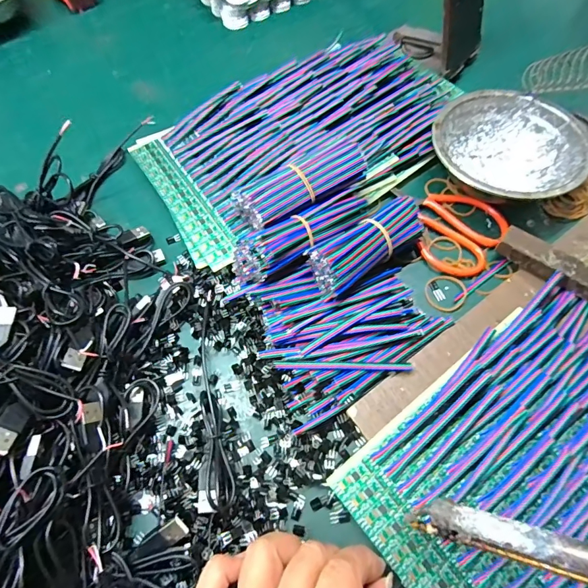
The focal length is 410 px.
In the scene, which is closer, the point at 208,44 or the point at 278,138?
the point at 278,138

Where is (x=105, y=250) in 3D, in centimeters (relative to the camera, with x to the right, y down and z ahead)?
(-15.9, -3.6, 34.8)

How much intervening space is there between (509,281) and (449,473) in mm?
159

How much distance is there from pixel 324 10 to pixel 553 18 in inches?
20.72

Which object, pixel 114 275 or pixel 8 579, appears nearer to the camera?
pixel 8 579

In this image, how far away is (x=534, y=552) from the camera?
0.612ft

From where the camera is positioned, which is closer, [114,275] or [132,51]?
[114,275]

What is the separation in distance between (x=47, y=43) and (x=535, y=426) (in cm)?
65.7

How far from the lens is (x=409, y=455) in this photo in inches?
10.49

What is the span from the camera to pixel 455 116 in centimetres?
38.5

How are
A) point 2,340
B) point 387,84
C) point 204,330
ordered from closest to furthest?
1. point 2,340
2. point 204,330
3. point 387,84

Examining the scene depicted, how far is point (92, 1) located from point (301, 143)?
0.39 m

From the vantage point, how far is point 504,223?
1.163ft

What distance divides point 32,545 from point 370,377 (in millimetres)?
216

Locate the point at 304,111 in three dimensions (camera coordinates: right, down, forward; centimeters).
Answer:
(1.0, -17.6, 39.8)

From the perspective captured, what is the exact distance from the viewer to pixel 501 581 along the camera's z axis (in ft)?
0.77

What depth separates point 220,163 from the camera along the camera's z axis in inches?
15.11

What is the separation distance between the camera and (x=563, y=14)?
750mm

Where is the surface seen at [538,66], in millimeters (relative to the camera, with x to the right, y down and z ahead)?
(211, -196, 356)

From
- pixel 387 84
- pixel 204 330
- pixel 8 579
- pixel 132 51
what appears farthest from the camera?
pixel 132 51

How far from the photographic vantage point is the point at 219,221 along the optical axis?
355 mm

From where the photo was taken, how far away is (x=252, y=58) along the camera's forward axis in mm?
481

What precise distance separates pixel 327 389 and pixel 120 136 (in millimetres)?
342
